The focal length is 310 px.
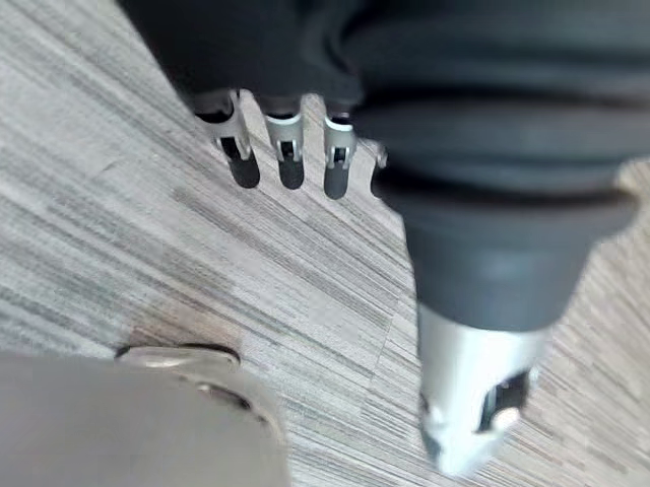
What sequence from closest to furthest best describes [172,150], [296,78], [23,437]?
[296,78], [23,437], [172,150]

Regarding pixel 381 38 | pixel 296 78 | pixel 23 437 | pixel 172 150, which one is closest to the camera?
pixel 381 38

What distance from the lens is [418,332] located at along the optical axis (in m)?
0.07

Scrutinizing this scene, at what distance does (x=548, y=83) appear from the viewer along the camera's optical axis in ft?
0.13

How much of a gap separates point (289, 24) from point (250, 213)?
0.47 meters

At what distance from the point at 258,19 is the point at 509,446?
34.47 inches

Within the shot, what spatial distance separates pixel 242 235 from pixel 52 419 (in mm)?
353

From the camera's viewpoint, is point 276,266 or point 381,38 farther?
point 276,266

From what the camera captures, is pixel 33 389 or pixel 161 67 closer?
pixel 161 67

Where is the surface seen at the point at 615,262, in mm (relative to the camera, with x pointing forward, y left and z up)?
(992, -918, -28)

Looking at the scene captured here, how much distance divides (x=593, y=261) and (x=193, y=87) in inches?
46.49

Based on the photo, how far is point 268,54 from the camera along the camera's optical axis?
6.5cm

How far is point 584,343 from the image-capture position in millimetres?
828

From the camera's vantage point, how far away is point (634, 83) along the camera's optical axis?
1.47 inches

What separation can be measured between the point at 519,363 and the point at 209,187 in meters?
0.49

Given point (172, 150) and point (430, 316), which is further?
point (172, 150)

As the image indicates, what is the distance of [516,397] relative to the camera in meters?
0.06

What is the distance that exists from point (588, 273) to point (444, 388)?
1103mm

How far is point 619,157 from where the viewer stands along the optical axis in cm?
4.2

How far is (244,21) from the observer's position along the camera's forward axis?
0.06m

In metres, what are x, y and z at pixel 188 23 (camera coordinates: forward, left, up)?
(0.062, 0.030, 0.047)

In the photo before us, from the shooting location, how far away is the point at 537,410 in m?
0.72

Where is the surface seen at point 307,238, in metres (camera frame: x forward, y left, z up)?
(0.543, 0.046, 0.026)
